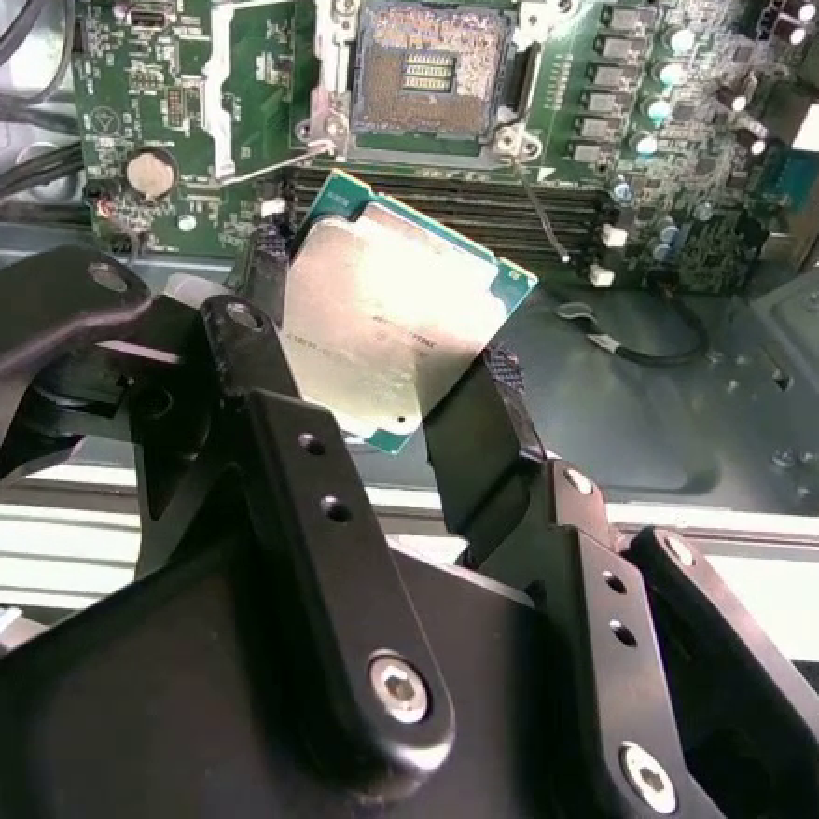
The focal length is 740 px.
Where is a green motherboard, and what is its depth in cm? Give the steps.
Location: (456, 64)
Edge pixels: (79, 108), (818, 108)
Size in pixels = 818 − 79 = 739 px
Real size ≈ 28.6 cm
Distance = focal length × real size ÷ size in pixels = 740 × 28.6 ÷ 739 = 28.6 cm
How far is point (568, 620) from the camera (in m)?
0.085
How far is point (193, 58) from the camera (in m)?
0.293
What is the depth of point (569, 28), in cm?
28.0
